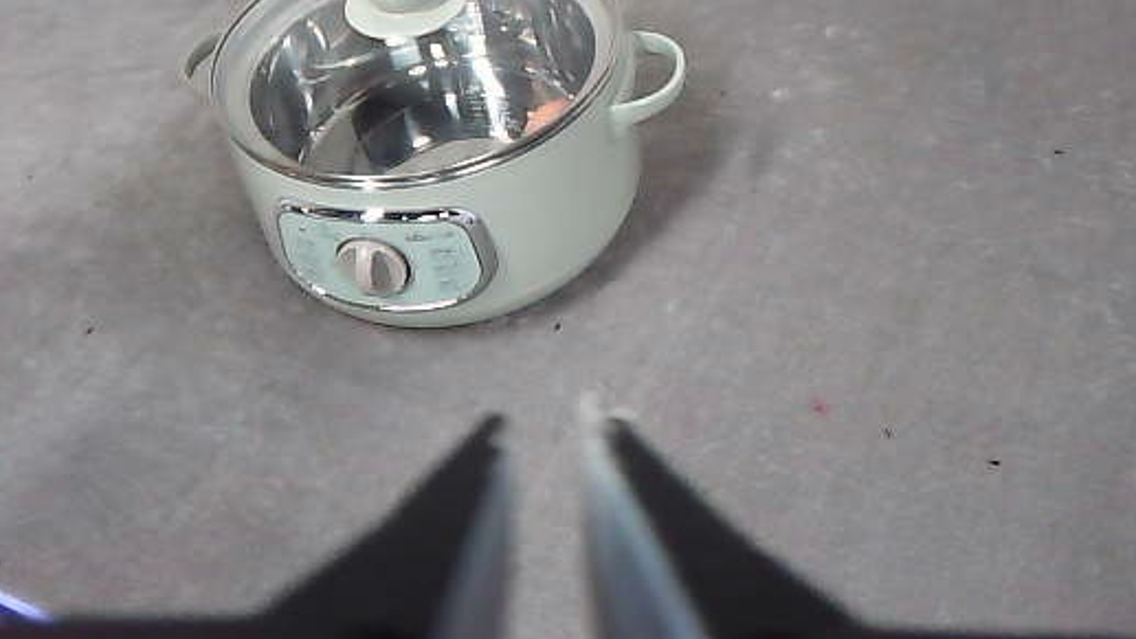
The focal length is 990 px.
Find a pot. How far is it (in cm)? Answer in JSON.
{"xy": [431, 170], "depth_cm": 50.5}
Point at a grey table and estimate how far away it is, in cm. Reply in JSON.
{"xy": [899, 247], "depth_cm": 60.8}
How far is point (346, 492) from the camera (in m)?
0.535
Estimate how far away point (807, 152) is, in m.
0.674
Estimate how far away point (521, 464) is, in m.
0.536
